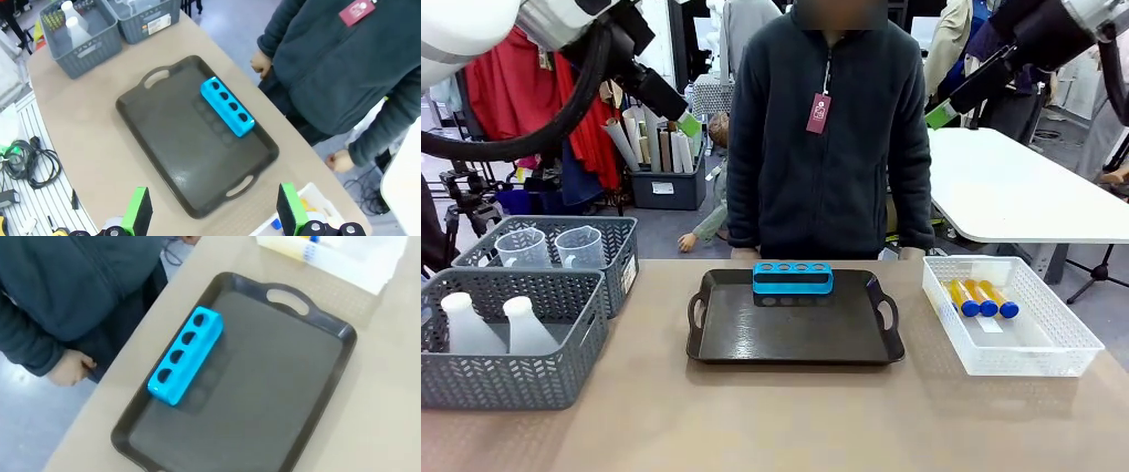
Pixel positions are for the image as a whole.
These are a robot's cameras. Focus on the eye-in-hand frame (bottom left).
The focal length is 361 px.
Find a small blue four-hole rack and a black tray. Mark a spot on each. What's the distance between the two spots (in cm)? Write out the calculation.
Small blue four-hole rack: pixel (186, 353), depth ≈ 58.4 cm
Black tray: pixel (269, 413), depth ≈ 57.7 cm
Gap across the image ≈ 16.9 cm
Depth gap = 58.4 - 57.7 = 0.7 cm
Straight-line distance = √(gap across the image² + depth gap²) = √(16.9² + 0.7²) = 16.9 cm
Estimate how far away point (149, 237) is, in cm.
70.1
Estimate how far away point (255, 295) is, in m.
0.65
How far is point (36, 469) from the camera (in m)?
1.65
